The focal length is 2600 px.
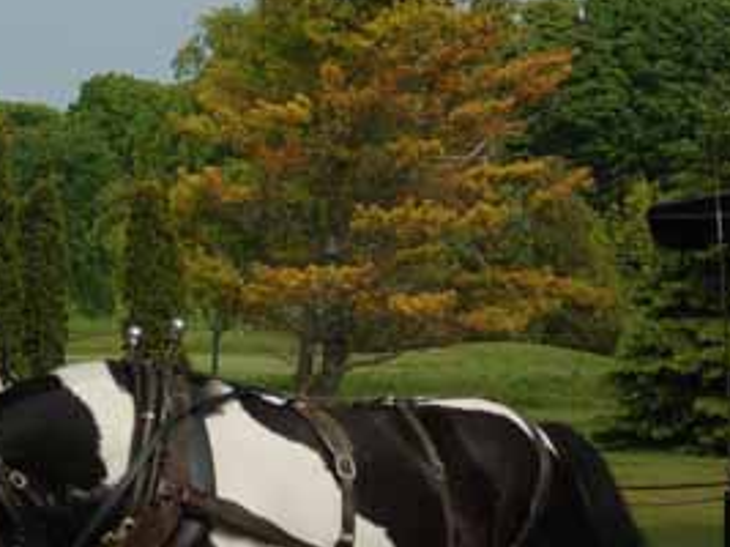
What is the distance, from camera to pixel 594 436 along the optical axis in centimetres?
5414

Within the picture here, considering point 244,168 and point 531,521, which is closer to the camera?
point 531,521

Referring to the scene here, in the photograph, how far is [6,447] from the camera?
339 inches

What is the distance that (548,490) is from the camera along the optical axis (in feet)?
32.2

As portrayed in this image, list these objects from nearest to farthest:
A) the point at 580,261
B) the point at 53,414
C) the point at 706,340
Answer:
the point at 53,414, the point at 706,340, the point at 580,261

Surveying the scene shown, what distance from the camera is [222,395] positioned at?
9.05 m

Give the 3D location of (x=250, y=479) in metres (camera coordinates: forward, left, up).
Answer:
(8.85, 0.39, -0.70)

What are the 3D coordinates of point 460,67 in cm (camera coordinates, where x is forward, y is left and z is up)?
(5446, -198, 430)

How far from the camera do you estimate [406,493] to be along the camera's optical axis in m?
9.30

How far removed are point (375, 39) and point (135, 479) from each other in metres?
44.6

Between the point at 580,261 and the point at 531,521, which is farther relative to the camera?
the point at 580,261

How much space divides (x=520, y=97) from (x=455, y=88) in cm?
273

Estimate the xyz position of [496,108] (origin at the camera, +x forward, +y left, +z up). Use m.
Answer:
(53.75, -2.69, 3.40)

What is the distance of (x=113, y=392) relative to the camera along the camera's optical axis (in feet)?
29.0

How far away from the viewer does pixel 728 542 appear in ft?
34.6

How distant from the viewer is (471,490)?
31.5 ft

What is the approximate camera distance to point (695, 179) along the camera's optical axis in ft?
174

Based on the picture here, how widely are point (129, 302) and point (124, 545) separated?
49623 mm

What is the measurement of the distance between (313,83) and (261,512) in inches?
1837

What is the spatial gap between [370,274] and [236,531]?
43220 millimetres

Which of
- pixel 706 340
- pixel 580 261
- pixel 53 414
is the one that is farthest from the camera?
pixel 580 261

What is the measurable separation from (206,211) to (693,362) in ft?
35.3

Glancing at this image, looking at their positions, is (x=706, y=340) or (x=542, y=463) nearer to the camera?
(x=542, y=463)
